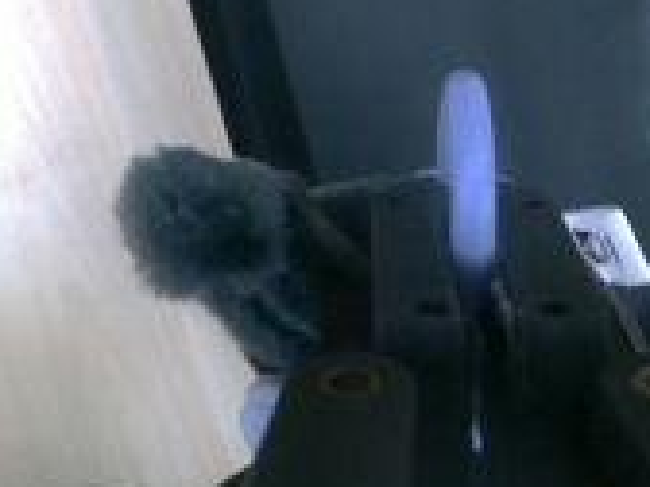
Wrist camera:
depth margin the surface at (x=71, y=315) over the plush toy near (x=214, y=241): 210mm.
